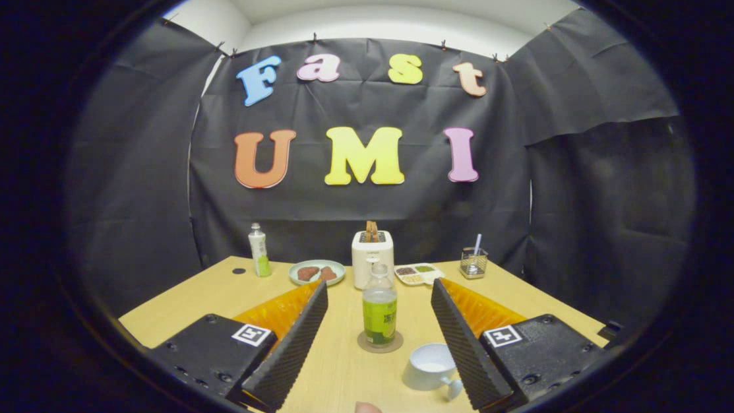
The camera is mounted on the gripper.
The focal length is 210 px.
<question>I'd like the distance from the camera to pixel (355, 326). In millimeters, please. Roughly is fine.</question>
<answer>396 millimetres</answer>
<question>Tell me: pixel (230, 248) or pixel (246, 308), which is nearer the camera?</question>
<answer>Pixel (246, 308)</answer>
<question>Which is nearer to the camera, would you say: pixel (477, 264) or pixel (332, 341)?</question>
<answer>Pixel (332, 341)</answer>
